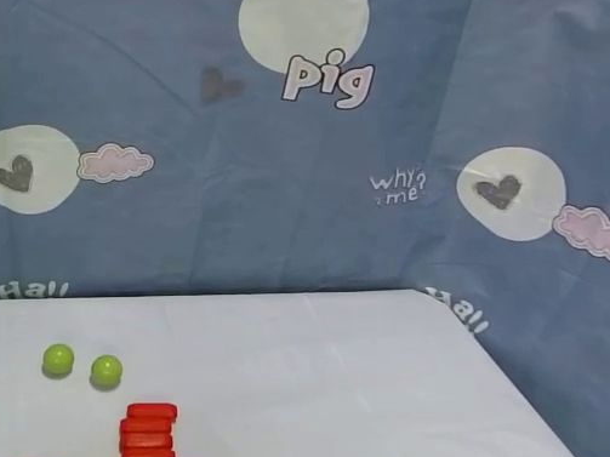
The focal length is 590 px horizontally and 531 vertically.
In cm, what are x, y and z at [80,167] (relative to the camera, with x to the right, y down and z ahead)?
(-26.3, -7.6, 65.8)

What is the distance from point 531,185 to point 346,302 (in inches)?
11.05

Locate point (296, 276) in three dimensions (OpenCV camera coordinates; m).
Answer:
(-0.016, 0.074, 0.883)

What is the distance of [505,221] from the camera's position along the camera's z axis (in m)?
0.820

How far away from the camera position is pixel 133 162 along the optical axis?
2.250 ft

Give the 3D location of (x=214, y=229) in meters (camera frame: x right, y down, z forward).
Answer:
(-0.120, 0.002, 0.792)

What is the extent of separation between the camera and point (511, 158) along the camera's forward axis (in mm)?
786

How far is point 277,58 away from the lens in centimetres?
64.3

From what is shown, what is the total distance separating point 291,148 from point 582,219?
318 mm

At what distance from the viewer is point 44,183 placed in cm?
64.5

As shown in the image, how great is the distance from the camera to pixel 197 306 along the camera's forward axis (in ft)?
2.660

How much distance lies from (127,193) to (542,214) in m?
0.486

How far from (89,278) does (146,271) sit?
0.257 ft

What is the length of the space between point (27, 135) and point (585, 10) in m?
0.610

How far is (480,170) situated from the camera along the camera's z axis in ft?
2.657

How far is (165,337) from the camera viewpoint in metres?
0.734

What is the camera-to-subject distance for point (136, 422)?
24.17 inches
